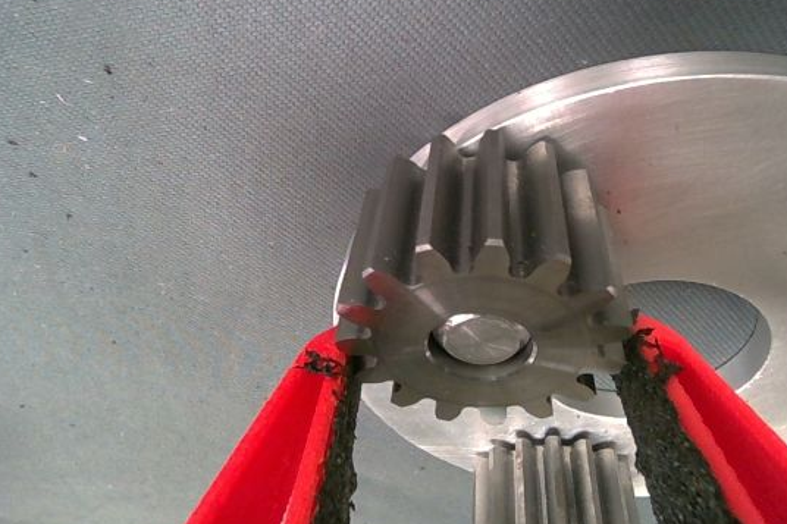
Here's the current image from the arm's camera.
Robot gripper fingers open to 2 cm: is the smaller gear too wide to fit between them?
A: No
B: Yes
Answer: B
Does the metal disc need moving right or left to be centred horizontally in the frame?
A: left
B: right
Answer: A
To reach the metal disc, which way would the smaller gear need to slide across the image, right or left?
A: right
B: left
Answer: A
